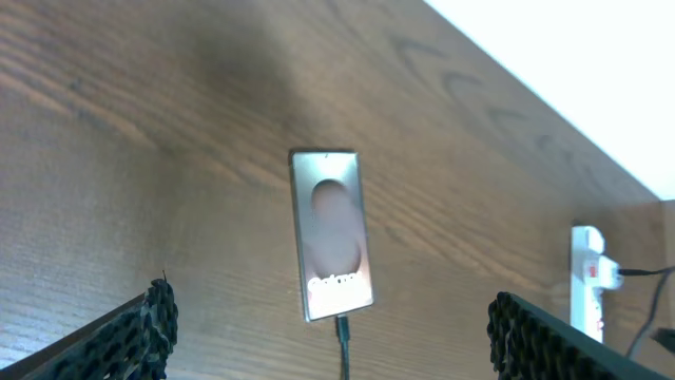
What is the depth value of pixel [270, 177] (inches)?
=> 12.9
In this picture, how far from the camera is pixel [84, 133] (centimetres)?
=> 25.5
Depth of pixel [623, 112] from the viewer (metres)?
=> 0.618
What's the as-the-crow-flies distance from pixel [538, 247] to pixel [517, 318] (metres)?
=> 0.543
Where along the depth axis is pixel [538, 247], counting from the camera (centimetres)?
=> 54.5
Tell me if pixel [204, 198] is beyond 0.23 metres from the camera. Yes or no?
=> Yes.
